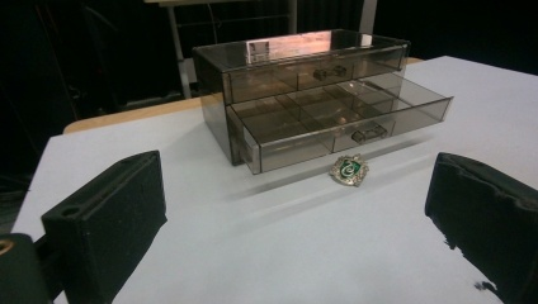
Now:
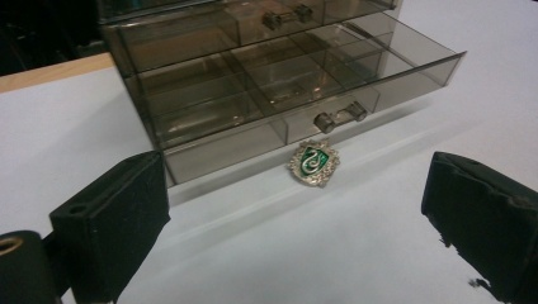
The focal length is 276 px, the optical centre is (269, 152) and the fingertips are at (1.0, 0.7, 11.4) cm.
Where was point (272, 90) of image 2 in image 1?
[317, 121]
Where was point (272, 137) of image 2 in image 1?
[321, 148]
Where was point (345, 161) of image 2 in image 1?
[373, 170]
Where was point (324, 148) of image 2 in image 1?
[356, 160]
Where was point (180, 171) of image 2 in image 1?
[264, 162]
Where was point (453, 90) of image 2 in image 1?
[450, 129]
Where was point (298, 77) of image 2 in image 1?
[335, 114]
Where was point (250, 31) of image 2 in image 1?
[304, 81]
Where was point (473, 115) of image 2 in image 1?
[467, 145]
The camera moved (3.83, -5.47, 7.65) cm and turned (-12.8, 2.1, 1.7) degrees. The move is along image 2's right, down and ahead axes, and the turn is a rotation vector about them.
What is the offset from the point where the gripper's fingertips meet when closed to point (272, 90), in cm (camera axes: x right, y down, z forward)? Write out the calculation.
Match in image 1: (317, 121)
Lens distortion: small
With the camera's turn undone = (317, 121) rotated by (12.8, -2.1, -1.7) degrees = (307, 55)
Shift in x = 307 - 272 = 35 px
Pixels from centre = 307 - 269 = 38 px
Depth = (focal length × move right - pixels from centre × move ahead) / shift = (276 × 3.83 - 38 × 7.65) / 35 = (1057.08 - 290.7) / 35 = 766.38 / 35 = 21.9 cm
Right of the camera = (x - centre x) × depth / focal length = (272 - 269) × 21.9 / 276 = 0.2 cm
Down from the camera = (y - centre y) × depth / focal length = (90 - 152) × 21.9 / 276 = -4.9 cm
Offset = (right, down, depth) - fingertips = (0.2, -4.9, 21.9) - (1.0, 0.7, 11.4) = (-0.8, -5.6, 10.5) cm
Between the fingers? no
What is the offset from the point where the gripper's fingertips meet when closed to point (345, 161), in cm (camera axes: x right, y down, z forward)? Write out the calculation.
Match in image 1: (373, 170)
Lens distortion: small
With the camera's turn undone = (373, 170) rotated by (12.8, -2.1, -1.7) degrees = (362, 105)
Shift in y = 105 - 161 = -56 px
Pixels from centre = 105 - 152 = -47 px
Depth = (focal length × move down - pixels from centre × move ahead) / shift = (276 × (-5.47) - (-47) × 7.65) / (-56) = (-1509.72 - (-359.55)) / (-56) = -1150.17 / (-56) = 20.5 cm
Right of the camera = (x - centre x) × depth / focal length = (345 - 269) × 20.5 / 276 = 5.6 cm
Down from the camera = (y - centre y) × depth / focal length = (161 - 152) × 20.5 / 276 = 0.7 cm
Offset = (right, down, depth) - fingertips = (5.6, 0.7, 20.5) - (1.0, 0.7, 11.4) = (4.6, 0.0, 9.1) cm
Between the fingers? no
